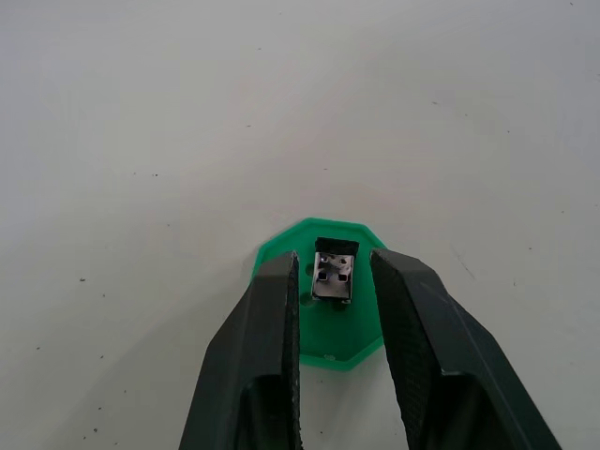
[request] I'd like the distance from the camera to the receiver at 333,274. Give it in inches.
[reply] About 4.5 inches.
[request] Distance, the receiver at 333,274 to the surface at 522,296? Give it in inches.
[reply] About 2.4 inches.
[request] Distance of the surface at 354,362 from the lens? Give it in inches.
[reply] 4.0 inches, roughly.
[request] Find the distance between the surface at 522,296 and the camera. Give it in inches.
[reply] The depth is 4.6 inches.
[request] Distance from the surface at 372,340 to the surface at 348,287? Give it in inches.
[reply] That's roughly 0.7 inches.
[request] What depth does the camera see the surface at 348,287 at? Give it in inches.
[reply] Maybe 4.4 inches.
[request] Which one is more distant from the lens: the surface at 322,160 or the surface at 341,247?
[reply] The more distant is the surface at 322,160.
